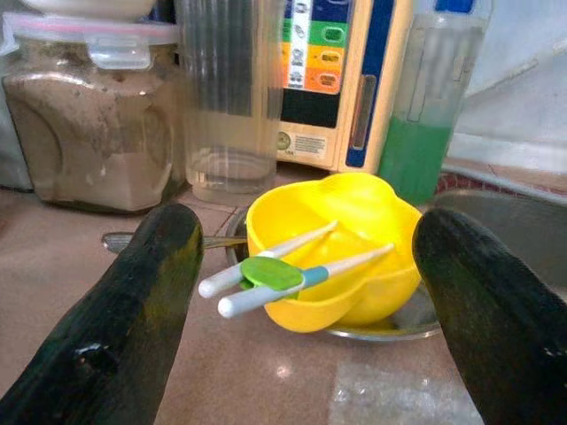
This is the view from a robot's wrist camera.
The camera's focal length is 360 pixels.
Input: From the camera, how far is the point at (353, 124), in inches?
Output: approx. 13.3 inches
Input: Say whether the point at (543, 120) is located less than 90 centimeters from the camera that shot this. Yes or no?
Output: yes
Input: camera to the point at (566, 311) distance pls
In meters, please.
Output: approx. 0.062 meters
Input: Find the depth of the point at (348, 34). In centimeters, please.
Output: approx. 30.4 centimeters
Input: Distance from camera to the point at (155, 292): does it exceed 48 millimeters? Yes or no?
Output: yes
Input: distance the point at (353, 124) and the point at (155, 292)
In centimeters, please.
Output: approx. 30.0 centimeters
